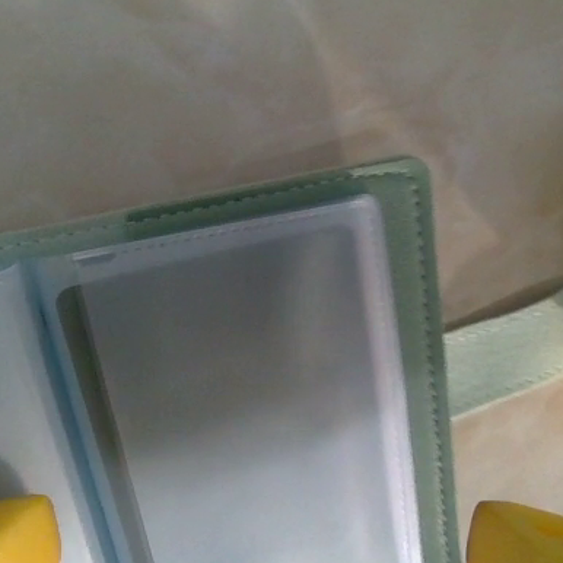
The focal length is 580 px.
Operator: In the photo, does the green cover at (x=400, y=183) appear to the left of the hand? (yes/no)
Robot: no
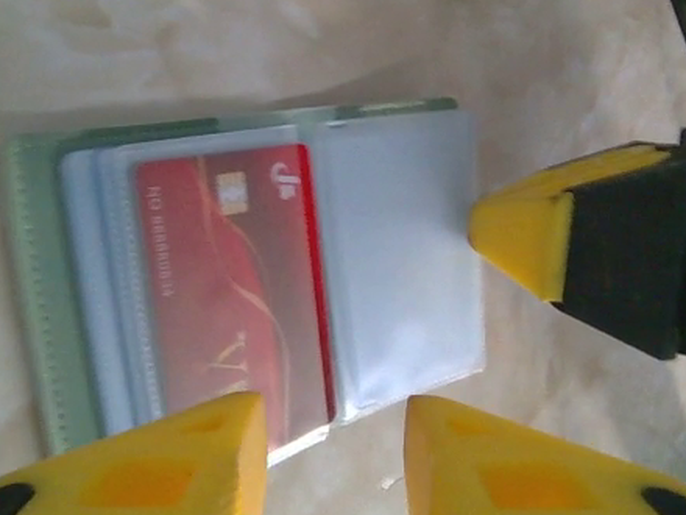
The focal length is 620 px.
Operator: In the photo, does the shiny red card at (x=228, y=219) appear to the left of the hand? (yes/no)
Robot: yes
